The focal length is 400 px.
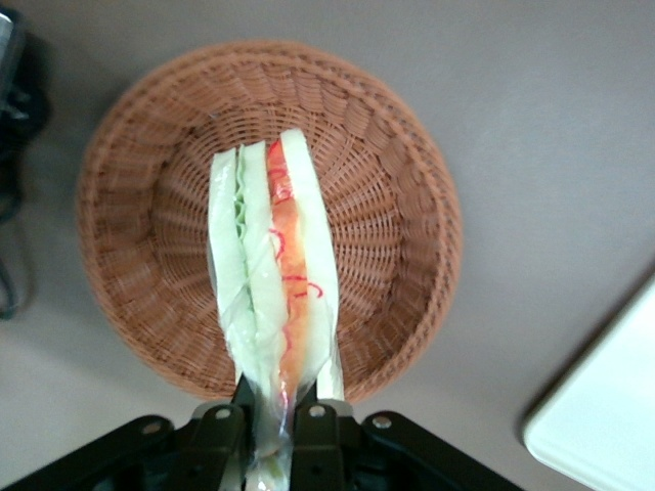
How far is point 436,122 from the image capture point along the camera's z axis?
0.313 m

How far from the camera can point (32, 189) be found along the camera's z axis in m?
0.357

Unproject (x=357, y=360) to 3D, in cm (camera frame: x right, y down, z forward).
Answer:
(2.3, 9.4, 33.9)

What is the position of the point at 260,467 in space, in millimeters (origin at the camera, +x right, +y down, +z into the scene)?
(-21, 67, 121)

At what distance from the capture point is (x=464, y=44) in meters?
0.296

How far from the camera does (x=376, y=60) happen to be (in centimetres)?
30.4

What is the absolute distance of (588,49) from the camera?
291mm

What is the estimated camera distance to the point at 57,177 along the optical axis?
35.2 centimetres

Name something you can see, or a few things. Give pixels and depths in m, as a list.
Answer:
- sandwich [271,277]: 0.137 m
- basket [389,205]: 0.326 m

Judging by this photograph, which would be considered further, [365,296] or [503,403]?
[503,403]

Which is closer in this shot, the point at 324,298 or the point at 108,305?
the point at 324,298

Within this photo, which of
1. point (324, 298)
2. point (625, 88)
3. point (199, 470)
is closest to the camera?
point (199, 470)

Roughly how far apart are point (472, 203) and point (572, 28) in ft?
0.466

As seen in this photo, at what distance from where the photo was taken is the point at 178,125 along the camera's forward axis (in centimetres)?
30.7

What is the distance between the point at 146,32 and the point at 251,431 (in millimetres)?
319

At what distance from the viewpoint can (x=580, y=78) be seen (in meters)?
0.297

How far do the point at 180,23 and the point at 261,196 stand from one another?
0.785 ft
